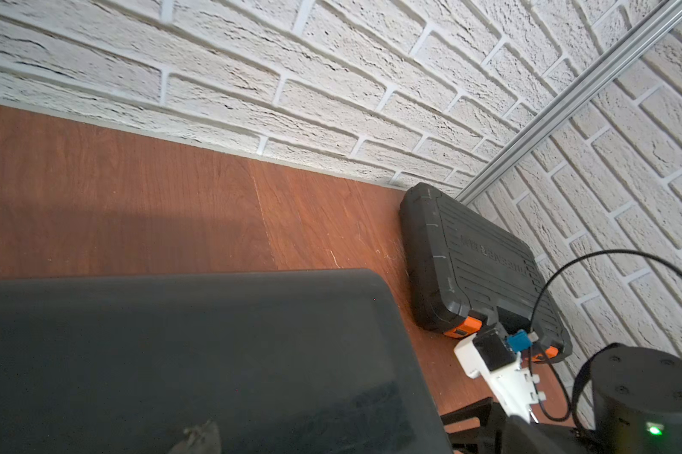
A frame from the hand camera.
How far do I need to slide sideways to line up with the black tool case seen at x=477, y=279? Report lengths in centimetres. right by 18.9 centimetres
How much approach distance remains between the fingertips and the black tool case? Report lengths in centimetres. 35.4 centimetres
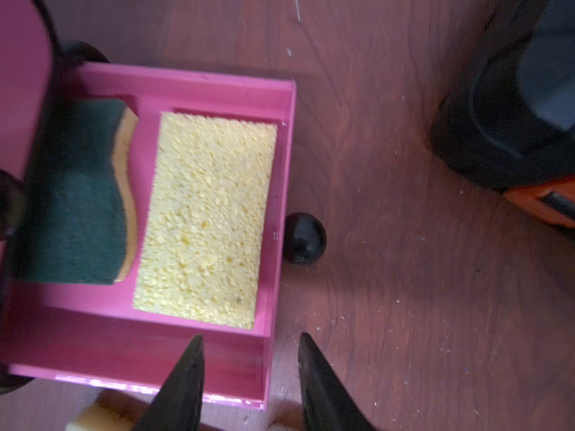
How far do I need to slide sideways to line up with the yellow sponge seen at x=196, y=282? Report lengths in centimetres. left by 3.7 centimetres
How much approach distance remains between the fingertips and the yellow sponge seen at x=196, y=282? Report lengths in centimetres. 5.6 centimetres
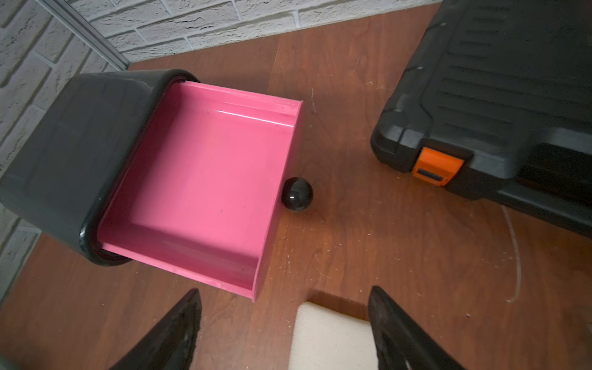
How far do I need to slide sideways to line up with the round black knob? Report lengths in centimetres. right by 0.9 centimetres
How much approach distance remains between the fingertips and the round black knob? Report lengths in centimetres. 9.6 centimetres
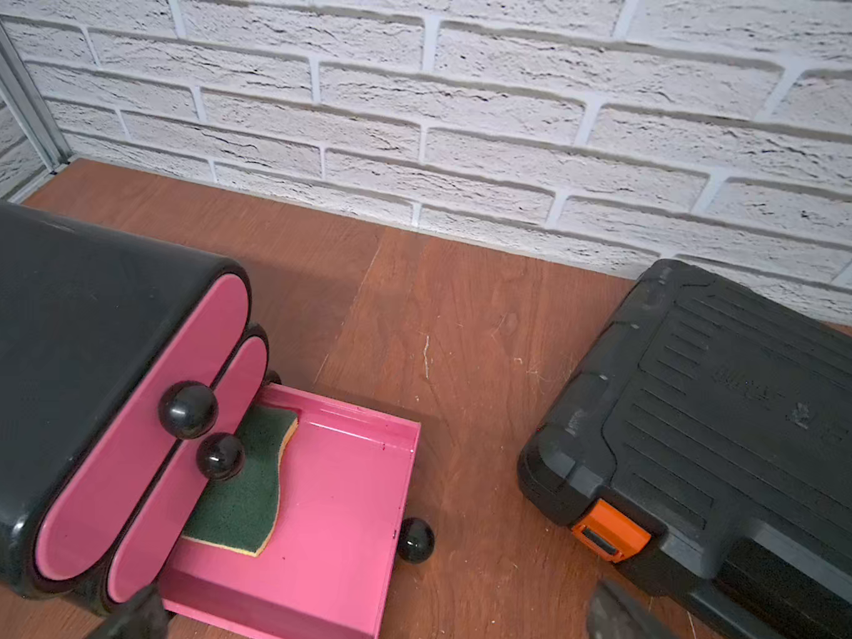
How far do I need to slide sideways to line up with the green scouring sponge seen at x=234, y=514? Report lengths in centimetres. left by 11.1 centimetres
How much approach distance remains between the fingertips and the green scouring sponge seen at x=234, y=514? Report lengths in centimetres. 17.8 centimetres
